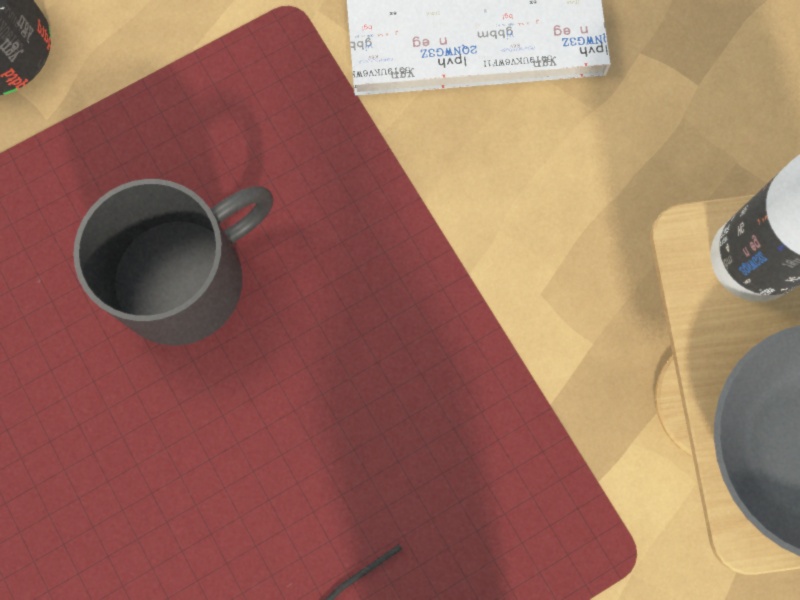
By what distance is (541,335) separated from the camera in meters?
0.624

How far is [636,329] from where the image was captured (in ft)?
2.049

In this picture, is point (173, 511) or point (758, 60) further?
point (758, 60)

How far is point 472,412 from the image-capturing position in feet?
2.009

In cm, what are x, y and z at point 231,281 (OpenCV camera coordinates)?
(-10.2, -1.1, 59.6)

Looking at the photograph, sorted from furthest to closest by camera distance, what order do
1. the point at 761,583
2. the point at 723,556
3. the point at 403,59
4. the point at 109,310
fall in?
the point at 403,59
the point at 761,583
the point at 109,310
the point at 723,556

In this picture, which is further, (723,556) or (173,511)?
(173,511)

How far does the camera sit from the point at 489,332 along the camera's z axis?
62.4 centimetres

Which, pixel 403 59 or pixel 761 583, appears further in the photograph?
pixel 403 59

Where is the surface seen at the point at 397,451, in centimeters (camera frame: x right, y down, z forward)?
(-0.2, 9.3, 60.7)

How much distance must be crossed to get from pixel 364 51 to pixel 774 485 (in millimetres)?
368

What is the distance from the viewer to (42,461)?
1.990 feet

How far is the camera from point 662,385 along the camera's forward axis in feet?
1.996

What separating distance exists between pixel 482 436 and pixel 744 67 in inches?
12.09

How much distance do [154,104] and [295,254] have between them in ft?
0.467

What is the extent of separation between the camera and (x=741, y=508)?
451mm

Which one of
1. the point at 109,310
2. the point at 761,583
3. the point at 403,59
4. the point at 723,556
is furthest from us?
the point at 403,59

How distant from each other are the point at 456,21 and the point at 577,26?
8.0cm

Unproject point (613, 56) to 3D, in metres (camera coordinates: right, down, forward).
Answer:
(0.145, -0.165, 0.667)

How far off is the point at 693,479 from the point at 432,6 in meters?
0.348

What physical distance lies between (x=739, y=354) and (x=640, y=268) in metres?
0.146

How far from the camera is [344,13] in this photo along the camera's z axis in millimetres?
675

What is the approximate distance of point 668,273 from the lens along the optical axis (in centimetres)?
50.6
